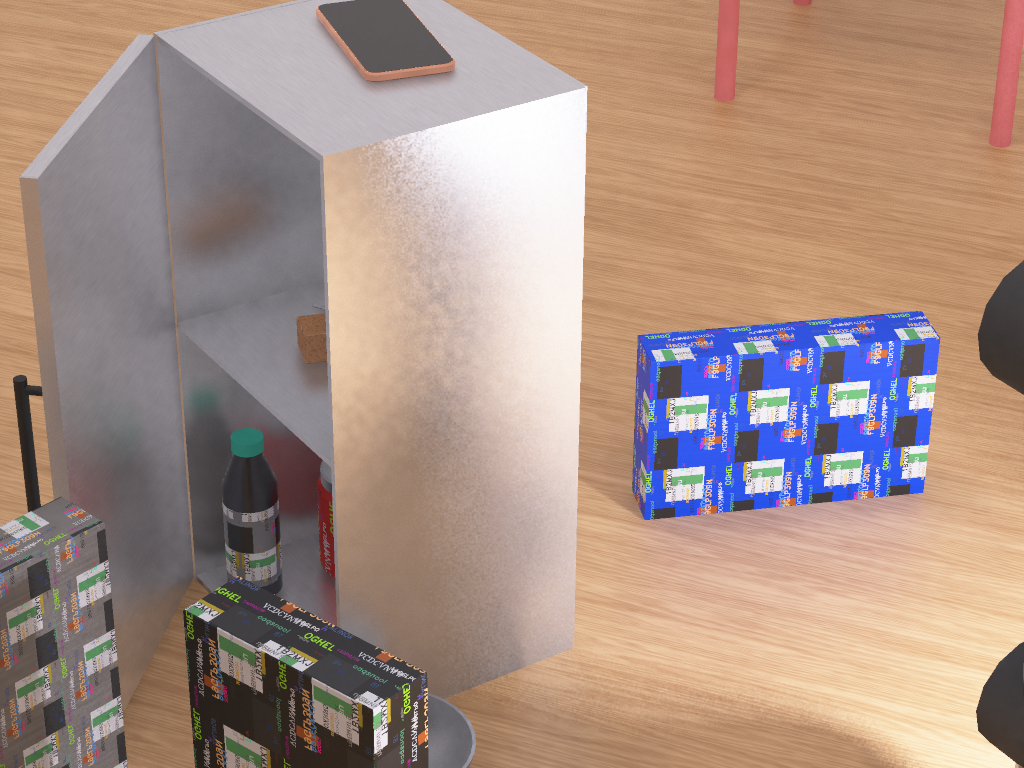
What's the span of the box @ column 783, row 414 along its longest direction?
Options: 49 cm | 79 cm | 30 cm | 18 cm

30 cm

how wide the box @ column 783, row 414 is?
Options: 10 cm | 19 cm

19 cm

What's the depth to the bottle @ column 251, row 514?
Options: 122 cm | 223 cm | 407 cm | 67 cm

223 cm

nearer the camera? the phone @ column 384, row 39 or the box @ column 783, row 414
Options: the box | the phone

the phone

